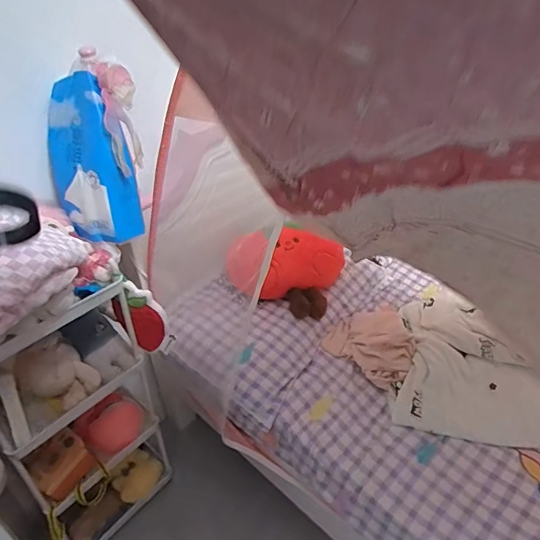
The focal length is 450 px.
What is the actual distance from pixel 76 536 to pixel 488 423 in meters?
1.16

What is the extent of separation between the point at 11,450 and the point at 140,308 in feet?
1.23

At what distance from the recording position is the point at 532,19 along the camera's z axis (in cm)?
31.5

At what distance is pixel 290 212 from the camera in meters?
0.76

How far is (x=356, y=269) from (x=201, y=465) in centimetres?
83.4

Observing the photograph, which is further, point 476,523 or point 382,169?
point 476,523

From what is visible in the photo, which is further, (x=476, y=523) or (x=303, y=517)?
(x=303, y=517)

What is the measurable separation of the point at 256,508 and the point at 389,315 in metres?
0.73

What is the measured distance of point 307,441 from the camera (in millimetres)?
1071

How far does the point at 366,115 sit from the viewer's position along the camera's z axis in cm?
49.2

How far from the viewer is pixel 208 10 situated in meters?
0.38

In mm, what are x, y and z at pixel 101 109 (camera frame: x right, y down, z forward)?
(-363, -345, 945)

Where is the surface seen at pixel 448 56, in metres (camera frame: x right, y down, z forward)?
(0.150, -0.179, 0.364)

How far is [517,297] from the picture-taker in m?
0.92

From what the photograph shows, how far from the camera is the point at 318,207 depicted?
69.3 cm

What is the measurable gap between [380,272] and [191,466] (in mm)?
910

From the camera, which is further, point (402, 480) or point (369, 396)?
point (369, 396)

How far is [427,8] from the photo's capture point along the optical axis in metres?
0.32

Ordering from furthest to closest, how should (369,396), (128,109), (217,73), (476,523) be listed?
(369,396)
(128,109)
(476,523)
(217,73)

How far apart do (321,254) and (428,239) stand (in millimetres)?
381

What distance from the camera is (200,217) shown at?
4.415 ft

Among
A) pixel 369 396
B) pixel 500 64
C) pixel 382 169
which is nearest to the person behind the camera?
pixel 500 64

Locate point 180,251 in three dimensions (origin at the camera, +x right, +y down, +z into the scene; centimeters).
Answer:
(-26.9, -5.8, 134.4)
